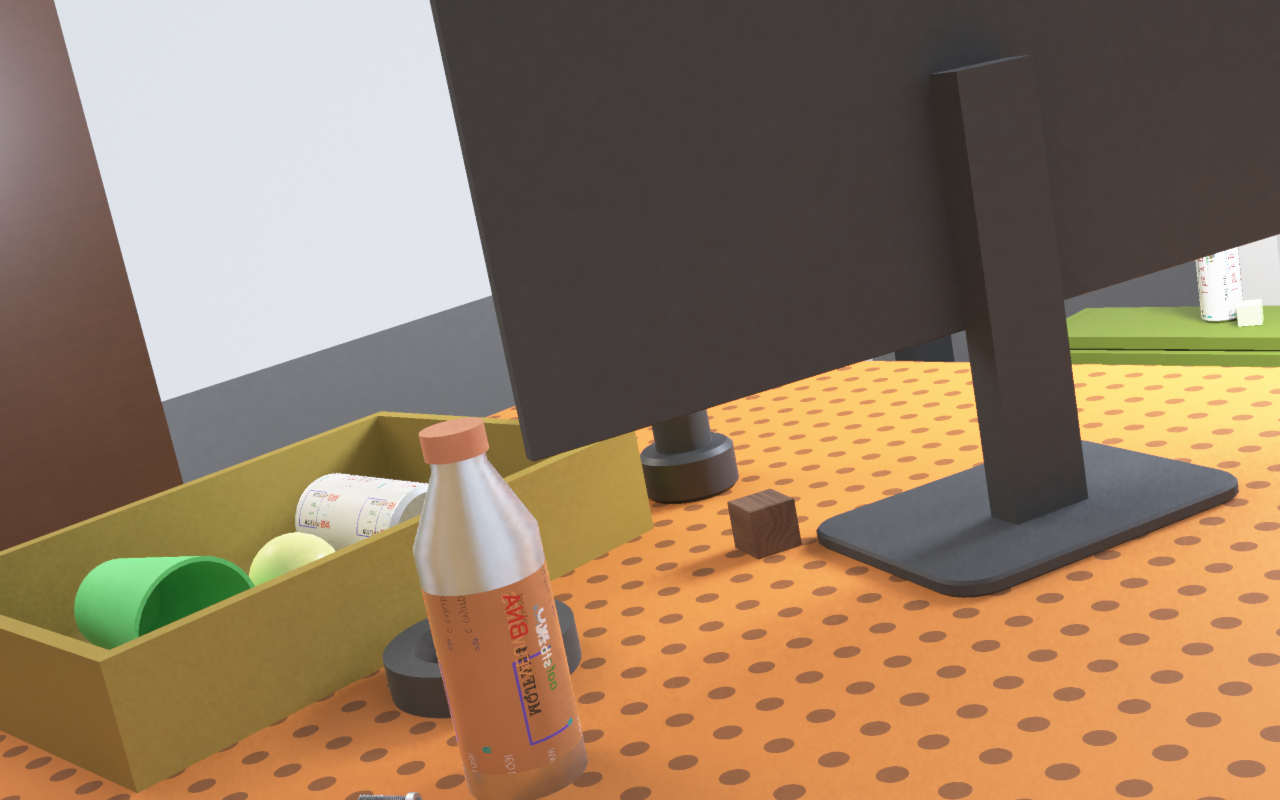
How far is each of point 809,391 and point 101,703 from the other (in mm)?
735

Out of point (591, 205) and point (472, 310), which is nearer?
point (591, 205)

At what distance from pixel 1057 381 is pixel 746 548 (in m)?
0.221

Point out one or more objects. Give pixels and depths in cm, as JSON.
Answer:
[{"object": "cube", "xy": [764, 523], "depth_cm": 95.1}, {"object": "monitor", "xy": [862, 224], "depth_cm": 85.5}]

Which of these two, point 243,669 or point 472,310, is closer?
point 243,669

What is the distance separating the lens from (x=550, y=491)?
0.984 meters

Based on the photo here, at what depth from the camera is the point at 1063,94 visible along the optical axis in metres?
0.905

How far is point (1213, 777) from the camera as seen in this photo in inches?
23.90

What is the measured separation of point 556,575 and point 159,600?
25.9 cm

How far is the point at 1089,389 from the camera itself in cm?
119.0

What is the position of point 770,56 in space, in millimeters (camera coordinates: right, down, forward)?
(71, -187, 816)

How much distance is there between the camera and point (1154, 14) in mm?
928

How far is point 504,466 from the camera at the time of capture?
1.135 metres

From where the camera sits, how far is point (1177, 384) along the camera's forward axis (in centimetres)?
115.7

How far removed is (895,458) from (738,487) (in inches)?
4.64

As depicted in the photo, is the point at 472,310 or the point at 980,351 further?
the point at 472,310

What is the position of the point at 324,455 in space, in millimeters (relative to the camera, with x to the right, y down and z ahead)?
(-252, 44, 1199)

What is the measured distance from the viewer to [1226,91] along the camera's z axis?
3.154ft
